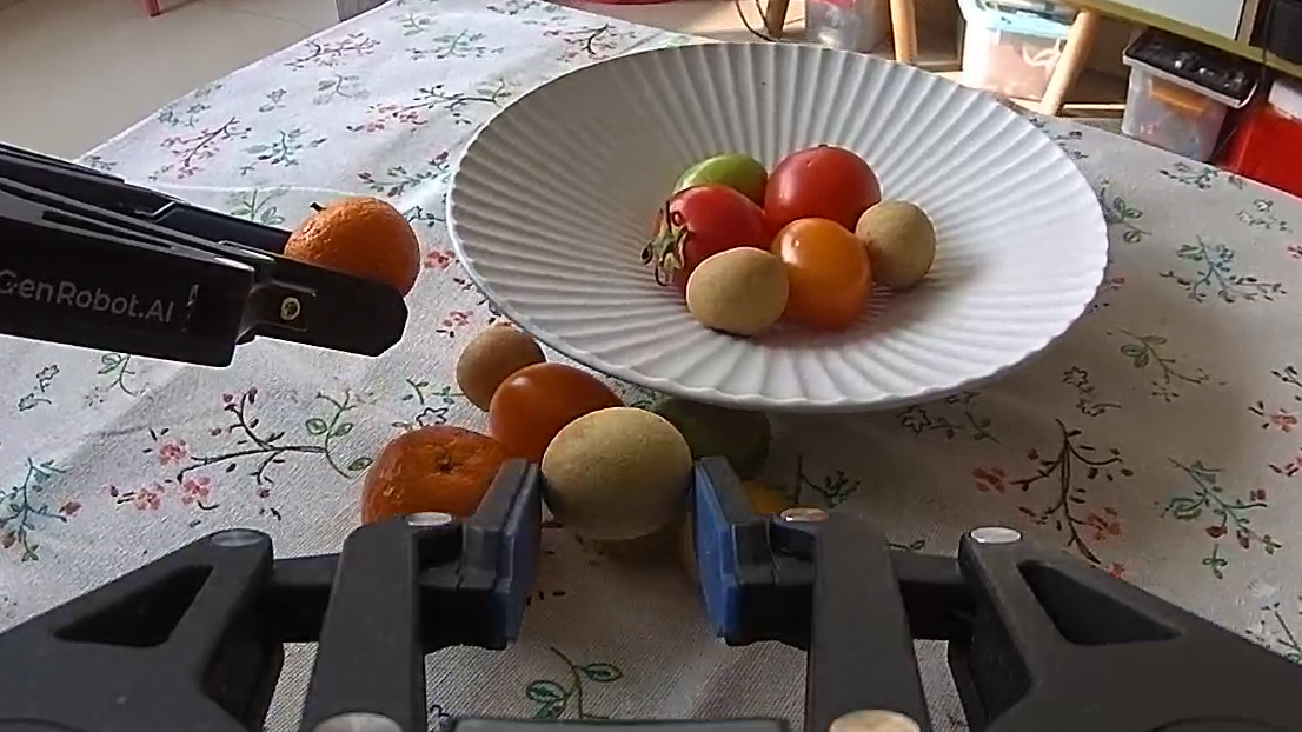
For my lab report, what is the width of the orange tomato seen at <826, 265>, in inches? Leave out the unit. 1.0
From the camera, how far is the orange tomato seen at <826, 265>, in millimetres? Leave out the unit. 247
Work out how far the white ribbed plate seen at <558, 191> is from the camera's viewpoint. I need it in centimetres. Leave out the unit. 29.4
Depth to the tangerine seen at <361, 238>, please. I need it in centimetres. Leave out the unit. 20.2
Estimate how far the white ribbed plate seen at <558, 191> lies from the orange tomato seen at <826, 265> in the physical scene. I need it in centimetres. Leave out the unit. 9.6
